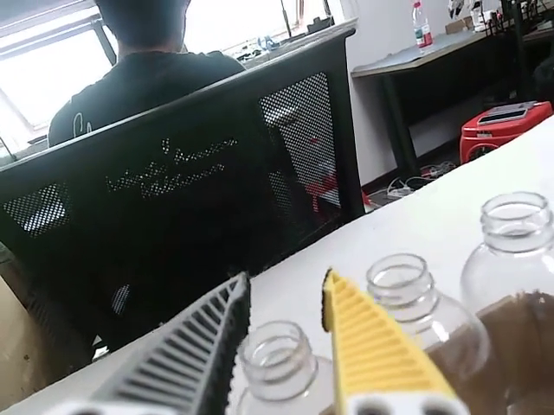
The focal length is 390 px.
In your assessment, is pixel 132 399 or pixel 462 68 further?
pixel 462 68

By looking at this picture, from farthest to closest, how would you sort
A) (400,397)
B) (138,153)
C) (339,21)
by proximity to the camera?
(339,21) > (138,153) > (400,397)

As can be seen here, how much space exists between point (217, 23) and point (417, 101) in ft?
3.342

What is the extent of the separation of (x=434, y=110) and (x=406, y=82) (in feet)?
0.682

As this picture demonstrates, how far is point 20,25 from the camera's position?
190.7 cm

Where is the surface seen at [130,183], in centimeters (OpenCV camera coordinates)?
(-17.1, -2.5, 49.1)

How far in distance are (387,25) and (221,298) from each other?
204.5 cm

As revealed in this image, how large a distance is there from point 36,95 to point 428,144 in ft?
6.368

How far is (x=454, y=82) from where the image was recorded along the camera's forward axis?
1869 millimetres

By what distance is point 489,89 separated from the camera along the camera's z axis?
1908 millimetres

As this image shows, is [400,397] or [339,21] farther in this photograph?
[339,21]

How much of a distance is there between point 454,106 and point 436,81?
0.161 m

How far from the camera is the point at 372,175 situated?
2.010 m

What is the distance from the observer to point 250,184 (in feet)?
1.751

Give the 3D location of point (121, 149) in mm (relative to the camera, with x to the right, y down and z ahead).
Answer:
(-172, -64, 463)

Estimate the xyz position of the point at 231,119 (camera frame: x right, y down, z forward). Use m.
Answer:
(-0.045, -0.104, 0.488)

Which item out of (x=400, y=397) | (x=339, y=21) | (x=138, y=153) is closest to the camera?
(x=400, y=397)

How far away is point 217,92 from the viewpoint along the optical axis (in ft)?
1.534

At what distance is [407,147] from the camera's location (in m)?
1.862

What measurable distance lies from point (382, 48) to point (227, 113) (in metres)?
1.655

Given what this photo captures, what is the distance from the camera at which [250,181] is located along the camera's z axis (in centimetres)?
53.2

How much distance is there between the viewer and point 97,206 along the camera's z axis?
491mm
